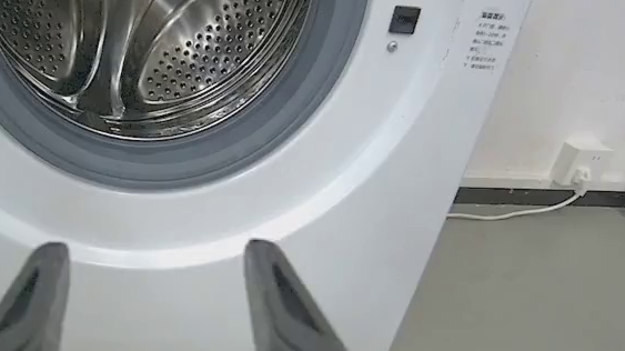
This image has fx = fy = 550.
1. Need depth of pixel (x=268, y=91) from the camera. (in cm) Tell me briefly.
The camera is separated from pixel (x=268, y=91) by 50.4 centimeters.
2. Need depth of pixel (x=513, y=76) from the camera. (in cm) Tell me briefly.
The camera is separated from pixel (x=513, y=76) by 118.6 centimeters.
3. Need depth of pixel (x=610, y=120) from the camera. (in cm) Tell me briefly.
The camera is separated from pixel (x=610, y=120) by 131.9 centimeters.
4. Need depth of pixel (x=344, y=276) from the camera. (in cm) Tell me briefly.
The camera is separated from pixel (x=344, y=276) by 58.2 centimeters.
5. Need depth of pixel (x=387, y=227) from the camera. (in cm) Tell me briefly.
The camera is separated from pixel (x=387, y=227) by 56.7 centimeters.
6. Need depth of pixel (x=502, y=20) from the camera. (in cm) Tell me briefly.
The camera is separated from pixel (x=502, y=20) by 49.8 centimeters.
